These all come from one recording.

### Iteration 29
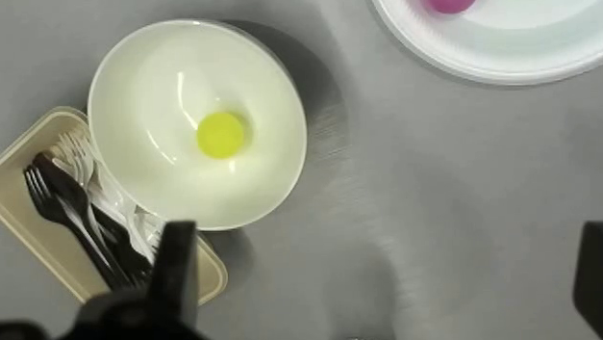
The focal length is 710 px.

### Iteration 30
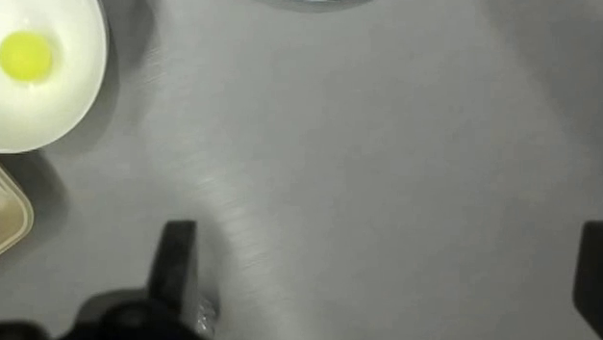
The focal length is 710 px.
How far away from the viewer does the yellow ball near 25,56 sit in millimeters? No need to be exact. 532mm
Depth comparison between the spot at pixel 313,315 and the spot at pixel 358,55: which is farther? The spot at pixel 313,315
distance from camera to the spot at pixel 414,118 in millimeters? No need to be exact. 577mm
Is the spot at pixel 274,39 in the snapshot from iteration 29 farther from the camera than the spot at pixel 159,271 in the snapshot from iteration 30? Yes
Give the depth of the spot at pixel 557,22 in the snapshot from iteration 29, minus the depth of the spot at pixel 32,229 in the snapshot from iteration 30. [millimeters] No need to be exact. -101mm
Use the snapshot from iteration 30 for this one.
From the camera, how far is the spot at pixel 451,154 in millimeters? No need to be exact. 586mm
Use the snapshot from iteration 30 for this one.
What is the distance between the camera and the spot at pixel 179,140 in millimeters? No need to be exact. 593mm
